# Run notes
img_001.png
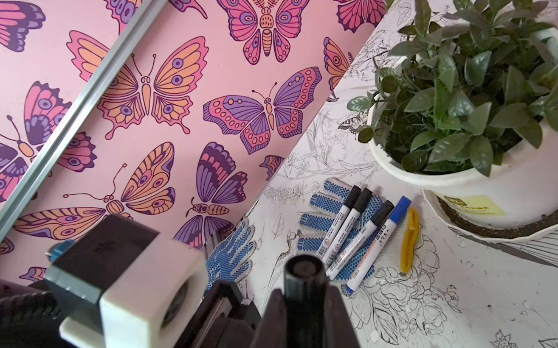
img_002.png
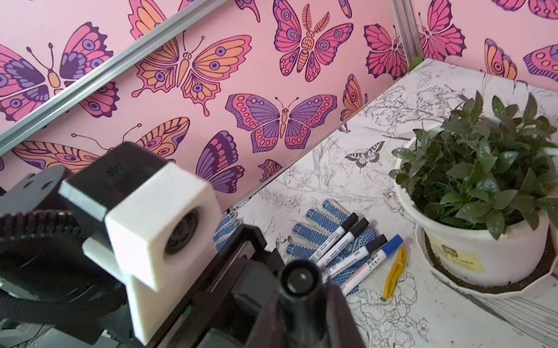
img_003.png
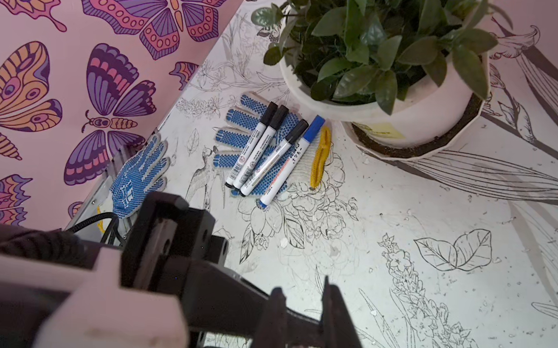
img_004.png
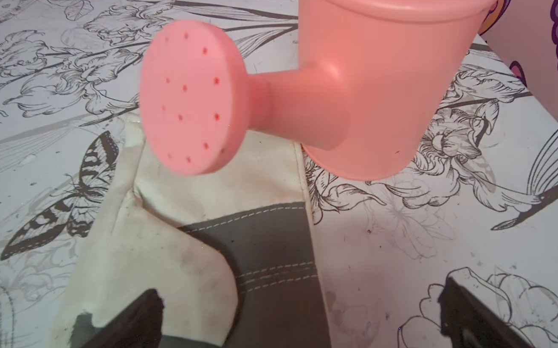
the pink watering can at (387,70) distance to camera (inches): 4.8
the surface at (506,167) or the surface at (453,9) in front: surface at (453,9)
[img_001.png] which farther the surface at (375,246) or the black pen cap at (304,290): surface at (375,246)
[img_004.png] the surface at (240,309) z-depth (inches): 6.1
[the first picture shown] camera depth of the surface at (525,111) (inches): 6.0
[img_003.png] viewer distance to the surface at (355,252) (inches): 12.6
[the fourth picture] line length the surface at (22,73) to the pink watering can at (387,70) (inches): 12.5
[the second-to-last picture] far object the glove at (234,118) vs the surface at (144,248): glove at (234,118)
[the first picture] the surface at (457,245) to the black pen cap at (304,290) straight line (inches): 11.9
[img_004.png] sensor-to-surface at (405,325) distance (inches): 6.0
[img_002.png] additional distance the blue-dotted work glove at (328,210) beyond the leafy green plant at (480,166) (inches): 12.6
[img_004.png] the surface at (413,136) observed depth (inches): 6.6
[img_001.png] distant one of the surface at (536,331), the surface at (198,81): surface at (198,81)
